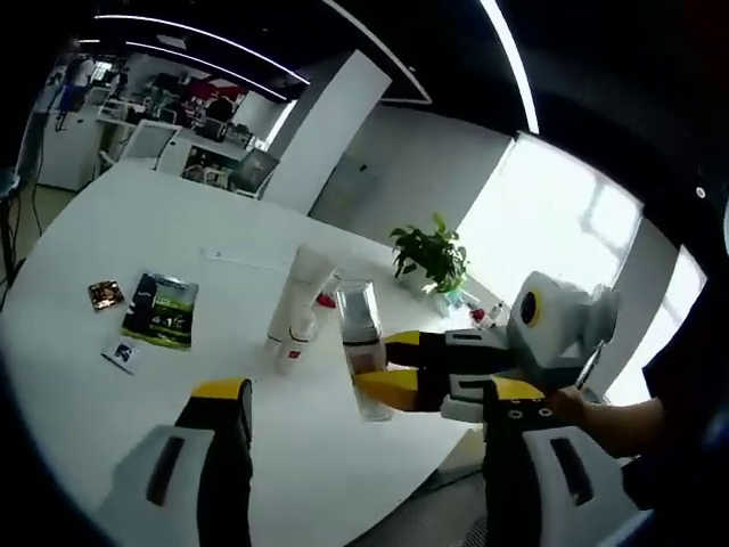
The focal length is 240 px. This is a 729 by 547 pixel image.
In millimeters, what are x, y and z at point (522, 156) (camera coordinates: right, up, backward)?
(1728, 1315, -2082)

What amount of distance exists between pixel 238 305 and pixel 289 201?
2767 mm

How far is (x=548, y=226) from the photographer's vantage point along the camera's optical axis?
1878mm

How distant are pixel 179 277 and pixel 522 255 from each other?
2.551 meters

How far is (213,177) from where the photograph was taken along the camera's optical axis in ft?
5.750

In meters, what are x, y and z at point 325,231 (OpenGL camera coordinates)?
(-0.222, 0.208, -1.186)

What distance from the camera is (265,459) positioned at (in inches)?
7.67

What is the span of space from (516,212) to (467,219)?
0.570m

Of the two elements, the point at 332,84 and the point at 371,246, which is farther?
the point at 332,84

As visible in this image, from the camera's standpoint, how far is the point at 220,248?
1.687 ft

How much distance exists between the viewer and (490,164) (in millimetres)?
2319

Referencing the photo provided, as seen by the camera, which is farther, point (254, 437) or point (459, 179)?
point (459, 179)

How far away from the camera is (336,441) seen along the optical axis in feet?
0.890

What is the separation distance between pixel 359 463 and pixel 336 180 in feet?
12.654

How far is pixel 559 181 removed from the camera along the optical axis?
1783 mm

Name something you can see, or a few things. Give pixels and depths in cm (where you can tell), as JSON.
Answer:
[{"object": "potted plant", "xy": [433, 256], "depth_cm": 102.9}, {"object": "green packet", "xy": [162, 309]}]

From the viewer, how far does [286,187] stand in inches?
107.31

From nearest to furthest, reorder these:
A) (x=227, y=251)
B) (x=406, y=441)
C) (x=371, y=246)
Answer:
(x=406, y=441)
(x=227, y=251)
(x=371, y=246)
